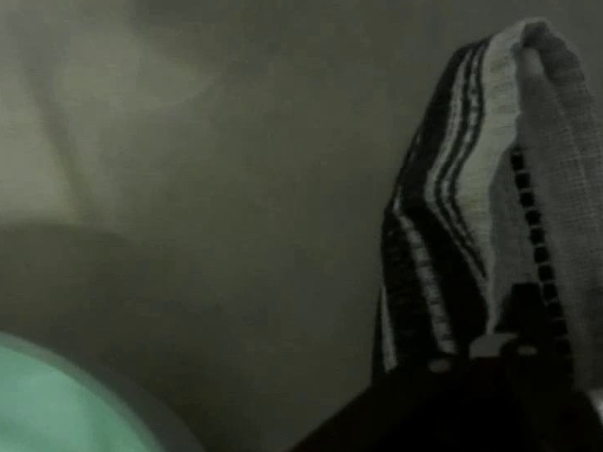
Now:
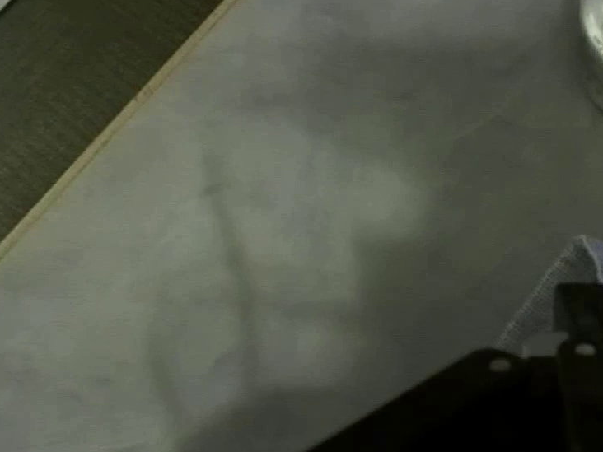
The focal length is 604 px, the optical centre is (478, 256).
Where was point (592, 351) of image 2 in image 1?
on the gripper
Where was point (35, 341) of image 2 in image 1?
out of view
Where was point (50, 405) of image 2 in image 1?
out of view
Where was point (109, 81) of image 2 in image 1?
out of view
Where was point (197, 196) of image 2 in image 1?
out of view
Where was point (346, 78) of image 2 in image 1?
out of view
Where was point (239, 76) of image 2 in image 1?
out of view
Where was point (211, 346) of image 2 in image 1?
out of view
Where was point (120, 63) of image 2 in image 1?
out of view
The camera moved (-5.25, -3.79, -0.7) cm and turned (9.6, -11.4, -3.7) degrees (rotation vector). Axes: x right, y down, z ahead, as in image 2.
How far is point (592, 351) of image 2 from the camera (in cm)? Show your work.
Match in image 1: it moves with the camera, so can't triangulate
Depth by eye ~ 12.6 cm
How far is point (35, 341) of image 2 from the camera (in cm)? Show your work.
Match in image 1: out of view, so can't triangulate
Depth by eye ~ 28.6 cm
